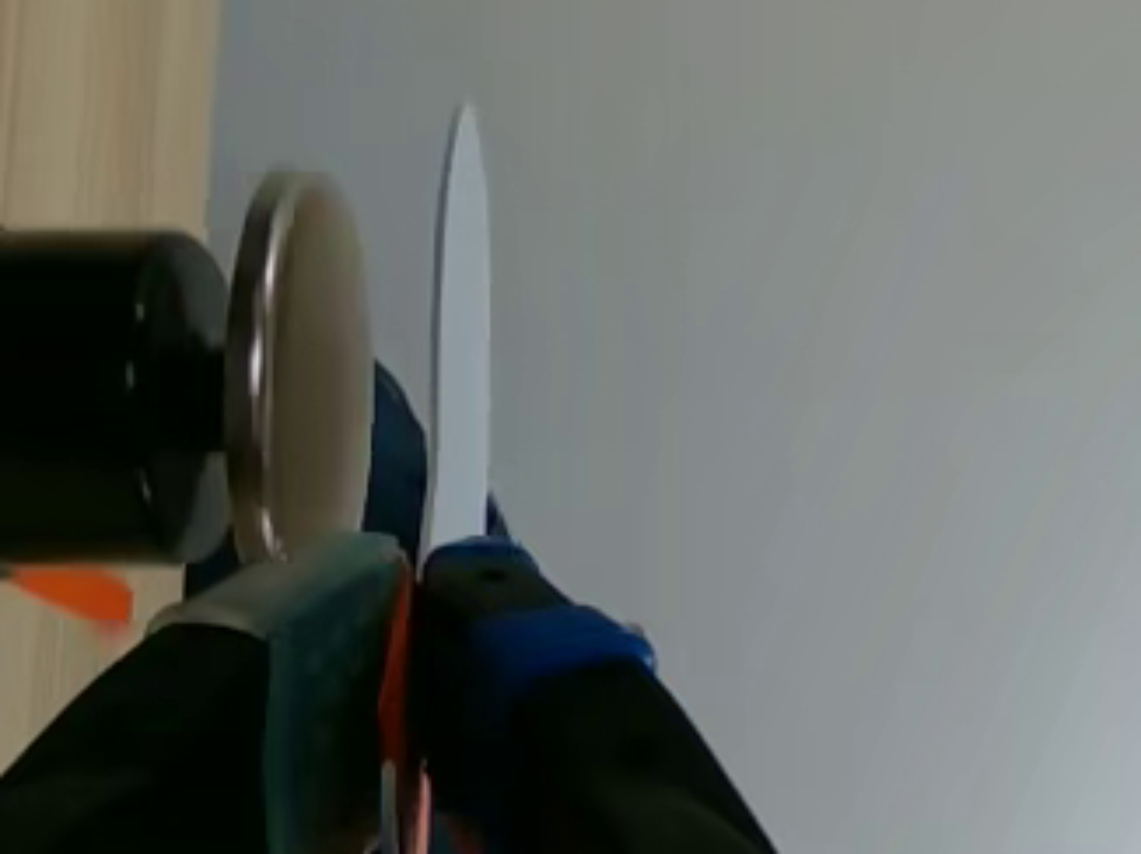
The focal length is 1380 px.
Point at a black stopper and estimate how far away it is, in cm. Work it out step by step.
Position in the image: (54, 355)
Edges: (57, 232), (57, 561)
Size in the image = 561 - 232 = 329 px
Actual size ≈ 3.4 cm
Distance from the camera = focal length × actual size / size in the image = 1380 × 3.4 / 329 = 14.3 cm
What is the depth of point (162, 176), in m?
0.562
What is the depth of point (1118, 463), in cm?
114.3
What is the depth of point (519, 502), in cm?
118.0
